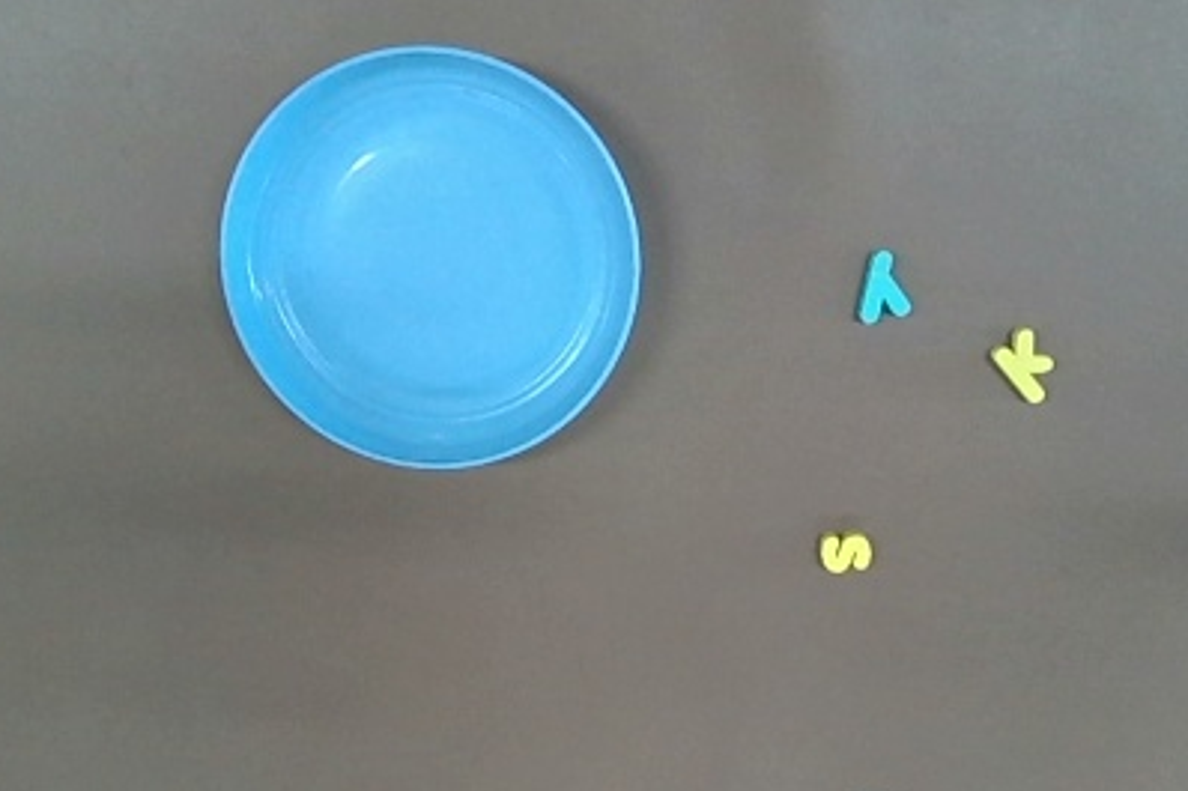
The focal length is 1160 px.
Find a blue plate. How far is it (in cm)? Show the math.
Pixel: (431, 231)
Endpoints: (222, 258), (640, 258)
Apparent size = 640 - 222 = 418 px
Real size ≈ 19.8 cm
Distance from the camera = focal length × real size / apparent size = 1160 × 19.8 / 418 = 54.9 cm
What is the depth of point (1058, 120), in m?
0.535
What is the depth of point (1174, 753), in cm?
60.7
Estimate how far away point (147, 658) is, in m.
0.626
